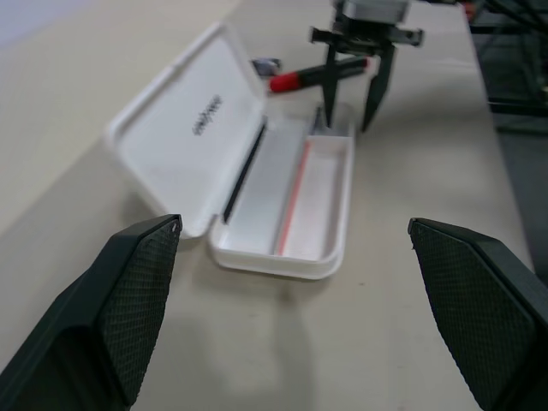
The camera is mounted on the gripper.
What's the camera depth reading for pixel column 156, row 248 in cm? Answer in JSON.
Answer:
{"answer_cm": 8}
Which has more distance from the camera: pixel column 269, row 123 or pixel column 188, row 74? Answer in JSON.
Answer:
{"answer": "pixel column 269, row 123"}
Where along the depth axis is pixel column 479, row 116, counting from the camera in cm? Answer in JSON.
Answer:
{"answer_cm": 32}
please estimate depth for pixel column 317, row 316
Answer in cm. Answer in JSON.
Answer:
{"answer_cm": 19}
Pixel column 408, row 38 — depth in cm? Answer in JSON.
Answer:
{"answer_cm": 31}
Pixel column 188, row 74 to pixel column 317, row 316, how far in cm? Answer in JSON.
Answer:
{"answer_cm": 18}
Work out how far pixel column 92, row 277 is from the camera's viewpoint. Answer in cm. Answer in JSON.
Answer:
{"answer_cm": 6}
